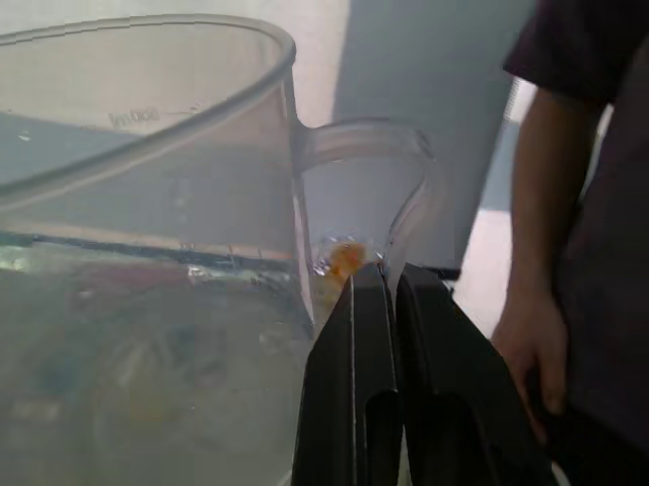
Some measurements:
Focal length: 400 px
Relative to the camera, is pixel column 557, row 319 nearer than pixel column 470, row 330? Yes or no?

No

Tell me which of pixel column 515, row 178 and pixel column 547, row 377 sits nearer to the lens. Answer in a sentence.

Comparing pixel column 515, row 178 and pixel column 547, row 377, the smaller distance from the camera belongs to pixel column 547, row 377.

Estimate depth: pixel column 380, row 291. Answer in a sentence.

The range from the camera to pixel column 380, row 291 is 0.081 m.

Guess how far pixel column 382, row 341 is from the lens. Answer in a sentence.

From the viewpoint of this photo, pixel column 382, row 341 is 0.069 m away.

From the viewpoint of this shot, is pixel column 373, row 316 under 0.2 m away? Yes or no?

Yes

